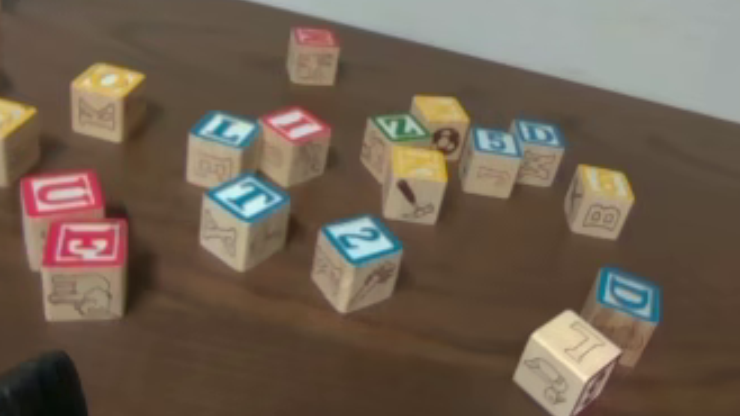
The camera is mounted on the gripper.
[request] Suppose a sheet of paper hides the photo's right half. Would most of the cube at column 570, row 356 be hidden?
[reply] yes
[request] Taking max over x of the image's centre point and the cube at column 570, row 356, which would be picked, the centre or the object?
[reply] the object
